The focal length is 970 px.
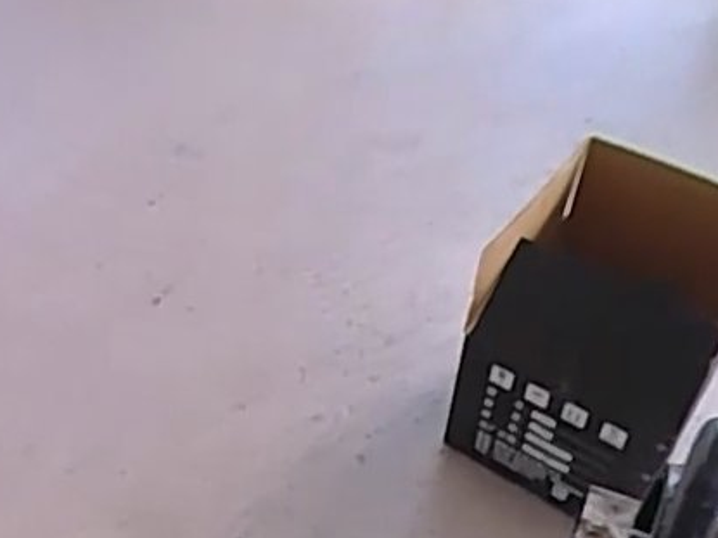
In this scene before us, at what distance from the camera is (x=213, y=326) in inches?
79.02

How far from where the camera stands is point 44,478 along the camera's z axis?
5.580 ft

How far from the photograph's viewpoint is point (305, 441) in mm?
1832

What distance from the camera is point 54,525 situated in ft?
5.371

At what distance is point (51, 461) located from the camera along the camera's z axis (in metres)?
1.714

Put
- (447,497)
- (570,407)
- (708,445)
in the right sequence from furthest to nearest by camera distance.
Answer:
(447,497) → (570,407) → (708,445)

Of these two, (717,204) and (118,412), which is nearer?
(717,204)

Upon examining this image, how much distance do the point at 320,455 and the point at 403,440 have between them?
161 mm

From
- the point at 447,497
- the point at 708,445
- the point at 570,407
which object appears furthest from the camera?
the point at 447,497

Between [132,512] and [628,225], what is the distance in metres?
0.984

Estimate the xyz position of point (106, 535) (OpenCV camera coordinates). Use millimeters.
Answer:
(-436, 461, 1629)

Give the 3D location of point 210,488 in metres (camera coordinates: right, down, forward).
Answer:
(-0.268, 0.397, 1.718)

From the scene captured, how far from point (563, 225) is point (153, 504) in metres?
0.874

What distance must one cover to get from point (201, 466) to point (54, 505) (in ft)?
0.886

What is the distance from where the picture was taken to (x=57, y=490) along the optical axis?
5.526 ft

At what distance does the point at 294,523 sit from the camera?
5.589 feet

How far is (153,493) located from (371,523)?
1.293ft

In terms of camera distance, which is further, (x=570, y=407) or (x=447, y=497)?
(x=447, y=497)

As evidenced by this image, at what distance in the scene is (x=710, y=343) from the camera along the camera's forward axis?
59.10 inches

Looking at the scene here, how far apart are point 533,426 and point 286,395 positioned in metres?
0.496

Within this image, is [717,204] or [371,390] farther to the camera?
[371,390]

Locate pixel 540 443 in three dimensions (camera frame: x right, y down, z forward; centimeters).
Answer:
(31.1, 30.1, 168.5)

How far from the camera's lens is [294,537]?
1686 mm
